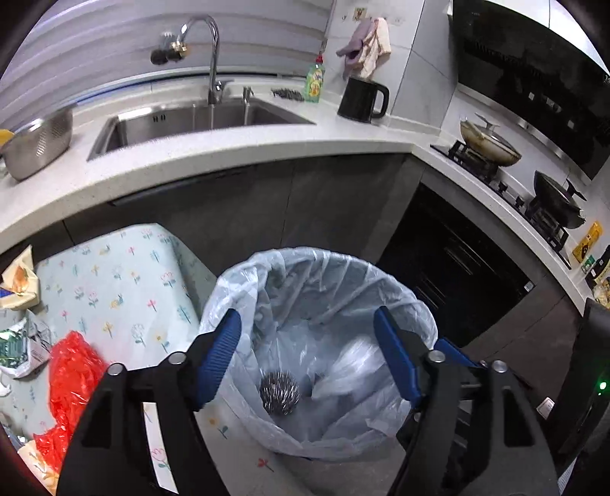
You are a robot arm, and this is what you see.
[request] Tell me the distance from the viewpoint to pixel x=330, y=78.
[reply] 0.901 m.
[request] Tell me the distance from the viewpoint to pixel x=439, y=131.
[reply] 1.069 m.
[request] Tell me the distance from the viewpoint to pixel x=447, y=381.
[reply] 0.058 m.
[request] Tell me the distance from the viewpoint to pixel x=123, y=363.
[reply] 0.156 m.
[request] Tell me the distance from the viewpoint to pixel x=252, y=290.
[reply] 0.257 m.
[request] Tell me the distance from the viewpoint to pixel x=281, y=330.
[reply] 0.390 m.
